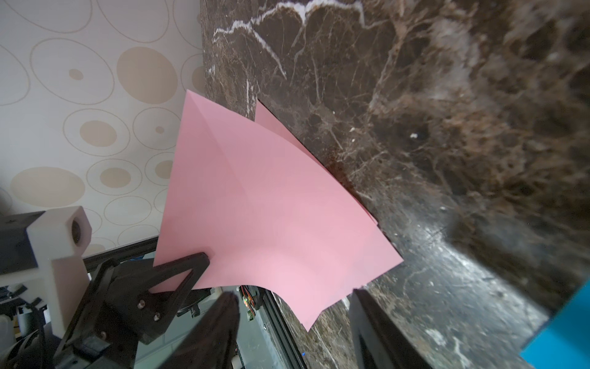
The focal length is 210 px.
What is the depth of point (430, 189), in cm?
10.3
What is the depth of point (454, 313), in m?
0.104
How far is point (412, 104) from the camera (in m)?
0.102
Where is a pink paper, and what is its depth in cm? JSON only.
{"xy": [259, 208], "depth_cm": 19.5}
